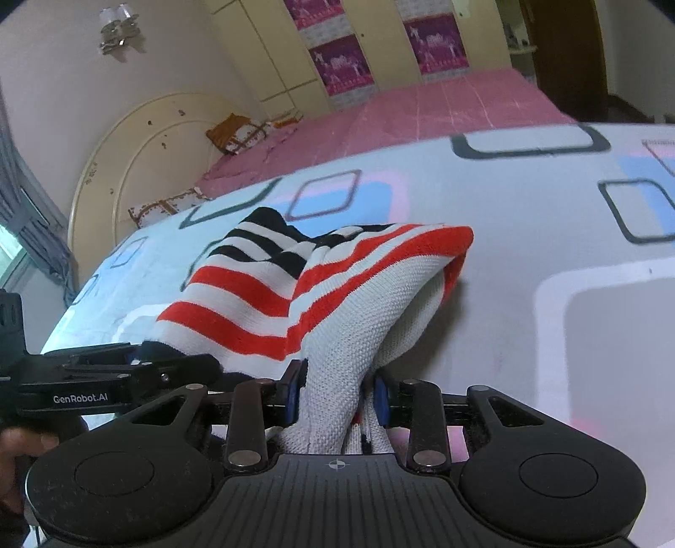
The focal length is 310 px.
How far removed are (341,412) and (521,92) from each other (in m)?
1.587

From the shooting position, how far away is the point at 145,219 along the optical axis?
1239mm

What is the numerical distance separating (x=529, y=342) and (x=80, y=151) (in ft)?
5.646

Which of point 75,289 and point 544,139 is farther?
point 75,289

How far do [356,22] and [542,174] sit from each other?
2.276 metres

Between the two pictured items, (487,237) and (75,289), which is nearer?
(487,237)

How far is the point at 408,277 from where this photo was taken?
0.126 m

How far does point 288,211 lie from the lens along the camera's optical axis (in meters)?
0.469

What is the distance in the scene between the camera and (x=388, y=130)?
46.08 inches

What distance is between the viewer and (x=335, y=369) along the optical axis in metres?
0.111

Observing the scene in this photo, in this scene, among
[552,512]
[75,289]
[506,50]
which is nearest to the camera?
[552,512]

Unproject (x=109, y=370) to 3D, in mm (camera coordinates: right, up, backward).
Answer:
(-129, -45, -143)

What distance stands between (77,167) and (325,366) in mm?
1609

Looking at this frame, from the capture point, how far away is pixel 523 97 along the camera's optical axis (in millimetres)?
1004

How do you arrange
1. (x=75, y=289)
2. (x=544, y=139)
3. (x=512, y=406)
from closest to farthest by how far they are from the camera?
1. (x=512, y=406)
2. (x=544, y=139)
3. (x=75, y=289)

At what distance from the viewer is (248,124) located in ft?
6.111

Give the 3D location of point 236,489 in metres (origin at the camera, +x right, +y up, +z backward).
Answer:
(-0.018, -0.035, -0.046)

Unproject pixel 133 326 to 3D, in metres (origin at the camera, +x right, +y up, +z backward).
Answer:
(-0.318, -0.056, -0.422)

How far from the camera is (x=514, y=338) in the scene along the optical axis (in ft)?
0.666

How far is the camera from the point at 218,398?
3.36 inches

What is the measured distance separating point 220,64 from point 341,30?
945mm

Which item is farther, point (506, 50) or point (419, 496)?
point (506, 50)

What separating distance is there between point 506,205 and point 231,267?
0.930ft
